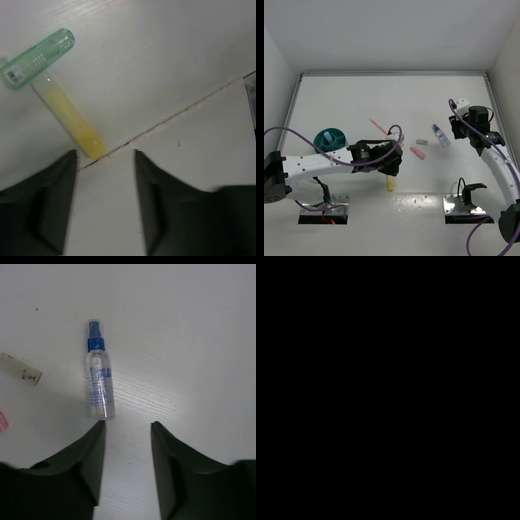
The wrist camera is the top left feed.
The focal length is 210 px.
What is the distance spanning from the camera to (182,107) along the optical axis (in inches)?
11.44

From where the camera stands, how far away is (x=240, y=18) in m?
0.273

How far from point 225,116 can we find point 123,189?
0.606 ft

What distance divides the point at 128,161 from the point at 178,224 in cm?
23.6

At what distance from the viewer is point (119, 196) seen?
1.004 feet

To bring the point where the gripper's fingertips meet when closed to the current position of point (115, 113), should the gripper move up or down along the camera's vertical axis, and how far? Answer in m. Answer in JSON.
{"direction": "up", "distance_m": 0.037}

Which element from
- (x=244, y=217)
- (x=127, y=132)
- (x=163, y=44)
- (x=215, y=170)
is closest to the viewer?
(x=244, y=217)

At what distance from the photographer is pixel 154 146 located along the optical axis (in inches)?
11.65

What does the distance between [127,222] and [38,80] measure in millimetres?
246

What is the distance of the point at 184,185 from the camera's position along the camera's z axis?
8.6 centimetres

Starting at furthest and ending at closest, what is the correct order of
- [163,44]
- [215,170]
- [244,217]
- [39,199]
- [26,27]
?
[215,170] → [163,44] → [26,27] → [39,199] → [244,217]

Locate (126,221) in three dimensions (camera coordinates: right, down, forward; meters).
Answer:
(-0.003, 0.146, 0.326)

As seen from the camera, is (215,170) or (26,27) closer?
(26,27)

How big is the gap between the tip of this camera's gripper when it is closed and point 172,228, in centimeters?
9.4

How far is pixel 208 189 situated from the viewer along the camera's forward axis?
35.6 cm

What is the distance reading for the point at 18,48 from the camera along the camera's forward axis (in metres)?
0.207

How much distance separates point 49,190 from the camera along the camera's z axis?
0.274 feet

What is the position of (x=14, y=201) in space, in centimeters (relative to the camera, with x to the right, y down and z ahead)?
(-3.3, 2.1, 5.8)

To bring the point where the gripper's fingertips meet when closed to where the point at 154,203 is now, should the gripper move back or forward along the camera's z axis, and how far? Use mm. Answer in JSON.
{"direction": "back", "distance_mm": 71}

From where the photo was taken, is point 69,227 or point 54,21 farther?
point 69,227

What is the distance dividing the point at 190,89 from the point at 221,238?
10.46 inches

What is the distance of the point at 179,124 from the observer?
297 millimetres

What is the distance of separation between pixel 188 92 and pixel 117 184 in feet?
0.526

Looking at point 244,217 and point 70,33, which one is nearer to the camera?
point 244,217

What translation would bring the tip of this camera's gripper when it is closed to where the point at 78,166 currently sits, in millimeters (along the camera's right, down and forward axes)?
(-49, 32, 123)

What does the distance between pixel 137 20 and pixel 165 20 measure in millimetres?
35

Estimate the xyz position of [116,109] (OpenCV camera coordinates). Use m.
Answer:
(-0.015, -0.024, 0.262)
